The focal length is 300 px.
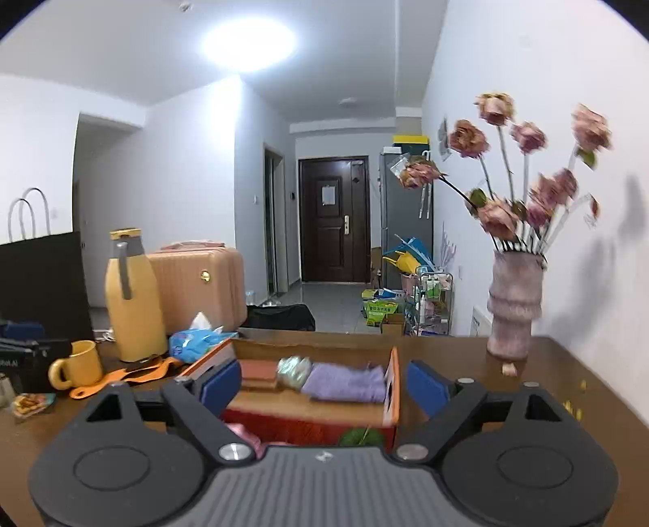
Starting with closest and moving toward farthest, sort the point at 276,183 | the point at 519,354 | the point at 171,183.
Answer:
the point at 519,354 < the point at 171,183 < the point at 276,183

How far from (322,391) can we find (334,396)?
0.85 inches

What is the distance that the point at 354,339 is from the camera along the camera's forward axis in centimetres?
76.7

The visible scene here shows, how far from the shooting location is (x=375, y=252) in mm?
4663

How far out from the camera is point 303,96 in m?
3.320

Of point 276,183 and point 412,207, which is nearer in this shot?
point 412,207

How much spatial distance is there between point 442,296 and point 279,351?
5.953 ft

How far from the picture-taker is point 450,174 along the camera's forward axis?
6.765ft

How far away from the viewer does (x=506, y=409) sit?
0.077 m

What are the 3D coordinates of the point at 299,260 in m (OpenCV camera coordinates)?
(-0.458, -0.554, 5.110)

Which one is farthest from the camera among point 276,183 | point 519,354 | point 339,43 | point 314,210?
point 314,210

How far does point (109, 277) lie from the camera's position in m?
0.576

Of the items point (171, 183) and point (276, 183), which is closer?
point (171, 183)

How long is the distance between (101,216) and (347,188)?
3.853 metres

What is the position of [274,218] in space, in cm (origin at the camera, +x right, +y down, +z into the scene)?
(-72.5, -105.1, 414.4)

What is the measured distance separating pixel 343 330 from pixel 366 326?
250 millimetres

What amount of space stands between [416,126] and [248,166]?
7.078 ft

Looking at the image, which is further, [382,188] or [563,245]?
[382,188]

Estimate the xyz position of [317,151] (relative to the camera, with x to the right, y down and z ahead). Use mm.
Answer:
(-140, -2383, 4703)

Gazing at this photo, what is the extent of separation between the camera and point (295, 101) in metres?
3.447

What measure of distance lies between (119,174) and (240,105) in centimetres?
185.4

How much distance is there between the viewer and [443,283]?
2.082 m

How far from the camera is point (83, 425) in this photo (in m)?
0.050
